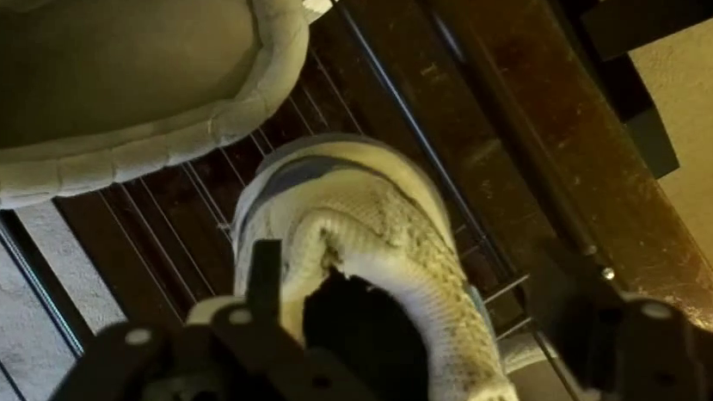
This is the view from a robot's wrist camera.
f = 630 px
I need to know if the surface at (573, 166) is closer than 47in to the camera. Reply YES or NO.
YES
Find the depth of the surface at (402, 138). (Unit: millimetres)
595mm
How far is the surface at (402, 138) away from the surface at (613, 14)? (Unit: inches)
30.2in
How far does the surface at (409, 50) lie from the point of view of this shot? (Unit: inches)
23.3in
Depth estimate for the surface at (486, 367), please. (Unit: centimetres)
19.9cm
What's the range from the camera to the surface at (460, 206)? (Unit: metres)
0.453m
